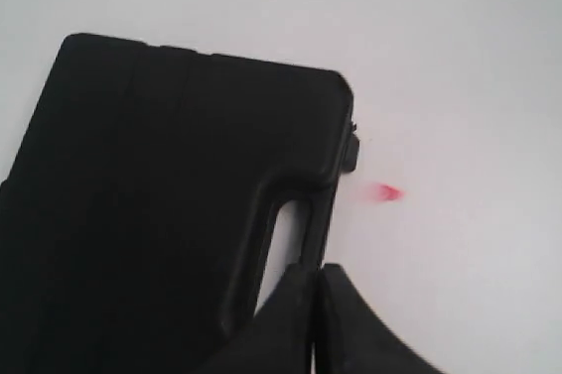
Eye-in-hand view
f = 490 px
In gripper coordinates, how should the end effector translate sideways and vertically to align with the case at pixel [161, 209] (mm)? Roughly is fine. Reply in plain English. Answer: Move 91 millimeters to the left and 46 millimeters down.
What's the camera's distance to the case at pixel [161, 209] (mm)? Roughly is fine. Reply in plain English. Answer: Estimated at 308 millimeters.
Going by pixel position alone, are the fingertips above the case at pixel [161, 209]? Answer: No.
